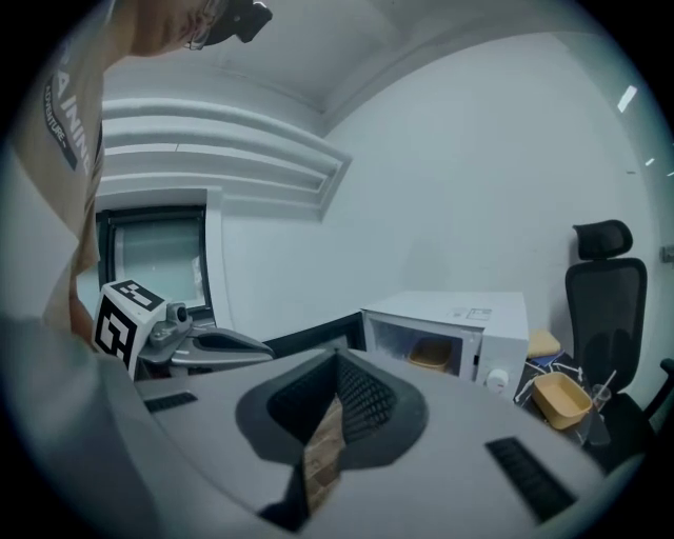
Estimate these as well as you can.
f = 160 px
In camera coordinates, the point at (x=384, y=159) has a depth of 97 centimeters.
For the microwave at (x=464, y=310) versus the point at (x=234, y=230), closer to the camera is the microwave at (x=464, y=310).
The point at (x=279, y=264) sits 122 centimeters from the camera.
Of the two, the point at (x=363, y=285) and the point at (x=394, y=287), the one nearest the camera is the point at (x=394, y=287).
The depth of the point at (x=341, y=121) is 123 centimeters.
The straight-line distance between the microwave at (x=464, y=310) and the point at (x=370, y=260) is 85 centimeters.
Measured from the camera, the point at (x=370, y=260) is 115 centimeters away.
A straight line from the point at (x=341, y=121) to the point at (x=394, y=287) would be 162 centimeters long.
